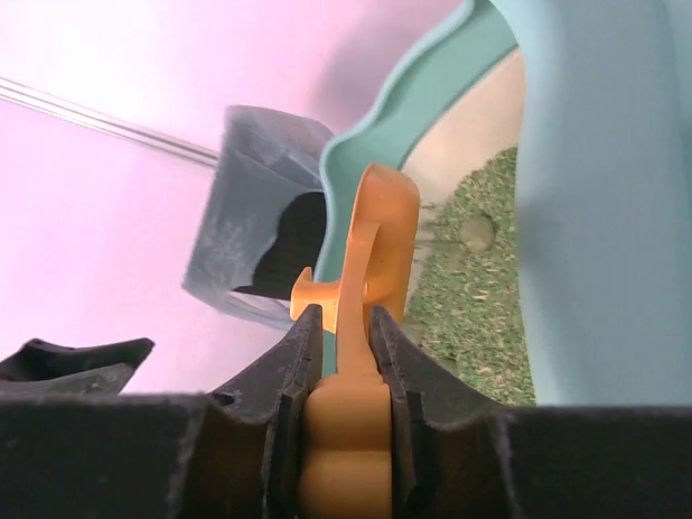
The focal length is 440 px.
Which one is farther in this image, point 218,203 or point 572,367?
point 218,203

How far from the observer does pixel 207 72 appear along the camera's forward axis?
752 mm

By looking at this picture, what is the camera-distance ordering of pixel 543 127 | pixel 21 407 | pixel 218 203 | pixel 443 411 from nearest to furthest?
pixel 21 407, pixel 443 411, pixel 543 127, pixel 218 203

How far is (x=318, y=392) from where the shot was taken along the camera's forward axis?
8.2 centimetres

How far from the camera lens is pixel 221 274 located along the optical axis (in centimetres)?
49.0

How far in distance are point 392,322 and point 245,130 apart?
418mm

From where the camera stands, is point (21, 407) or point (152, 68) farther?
point (152, 68)

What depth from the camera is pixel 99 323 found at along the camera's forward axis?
0.86 metres

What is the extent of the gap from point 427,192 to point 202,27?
44.9 cm

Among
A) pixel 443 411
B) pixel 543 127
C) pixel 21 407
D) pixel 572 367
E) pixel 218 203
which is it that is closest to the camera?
pixel 21 407

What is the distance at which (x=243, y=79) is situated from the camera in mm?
754

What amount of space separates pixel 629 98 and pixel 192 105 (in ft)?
2.73

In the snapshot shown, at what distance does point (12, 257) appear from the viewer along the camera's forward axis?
828 mm

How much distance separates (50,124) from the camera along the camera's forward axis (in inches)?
35.59

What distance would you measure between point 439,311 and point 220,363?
64.5cm

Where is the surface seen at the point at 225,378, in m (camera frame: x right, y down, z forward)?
(-0.256, 0.253, 0.933)

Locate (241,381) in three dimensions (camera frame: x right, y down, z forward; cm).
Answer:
(-2.0, 2.3, 8.4)

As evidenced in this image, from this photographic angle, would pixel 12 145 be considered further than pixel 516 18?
Yes

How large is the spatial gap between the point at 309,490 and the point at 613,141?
0.16 meters

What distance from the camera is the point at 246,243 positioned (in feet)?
1.56

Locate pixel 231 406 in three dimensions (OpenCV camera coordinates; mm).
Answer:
(-18, 23, 69)

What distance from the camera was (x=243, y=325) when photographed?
3.188 ft

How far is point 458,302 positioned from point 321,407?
1.170 ft
